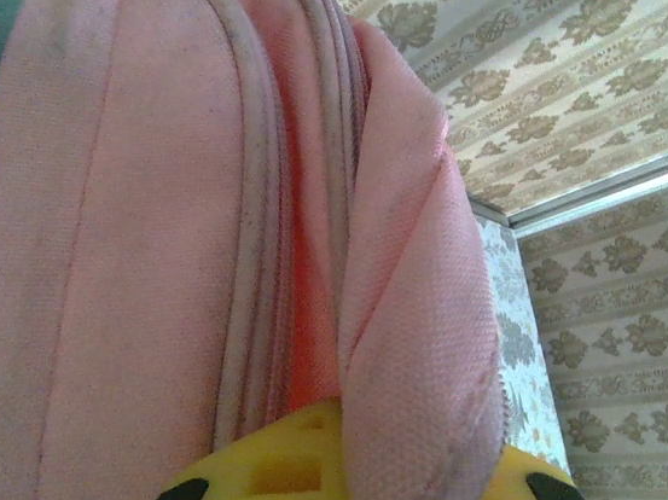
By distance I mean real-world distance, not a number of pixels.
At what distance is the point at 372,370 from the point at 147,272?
6.7 cm

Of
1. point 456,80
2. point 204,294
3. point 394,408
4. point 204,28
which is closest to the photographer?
point 394,408

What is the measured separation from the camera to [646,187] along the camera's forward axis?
0.77 m

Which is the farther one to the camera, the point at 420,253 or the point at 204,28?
the point at 204,28

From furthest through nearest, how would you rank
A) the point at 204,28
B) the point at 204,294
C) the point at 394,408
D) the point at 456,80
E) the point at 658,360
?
the point at 658,360
the point at 456,80
the point at 204,28
the point at 204,294
the point at 394,408

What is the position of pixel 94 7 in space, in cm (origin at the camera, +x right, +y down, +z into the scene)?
(-6.5, -6.6, 13.0)

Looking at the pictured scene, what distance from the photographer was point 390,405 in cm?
6.2

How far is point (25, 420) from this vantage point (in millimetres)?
103

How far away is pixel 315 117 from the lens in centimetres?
11.0

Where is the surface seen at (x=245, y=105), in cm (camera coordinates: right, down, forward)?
(-2.2, -3.6, 11.9)

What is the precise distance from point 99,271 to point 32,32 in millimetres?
66

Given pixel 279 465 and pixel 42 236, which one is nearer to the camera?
pixel 279 465

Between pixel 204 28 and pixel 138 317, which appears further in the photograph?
pixel 204 28

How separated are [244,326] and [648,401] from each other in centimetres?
84.8

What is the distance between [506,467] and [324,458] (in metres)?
0.03

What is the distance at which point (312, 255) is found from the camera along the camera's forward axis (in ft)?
0.35

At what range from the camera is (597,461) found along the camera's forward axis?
76.6 cm

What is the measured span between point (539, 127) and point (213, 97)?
2.001ft

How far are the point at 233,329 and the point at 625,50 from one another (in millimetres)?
572

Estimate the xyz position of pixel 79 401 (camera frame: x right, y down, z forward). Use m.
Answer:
(-0.055, 0.033, 0.104)

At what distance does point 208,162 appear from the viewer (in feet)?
0.39

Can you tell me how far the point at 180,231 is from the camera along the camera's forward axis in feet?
0.37

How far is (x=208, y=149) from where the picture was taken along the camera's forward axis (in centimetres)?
11.9
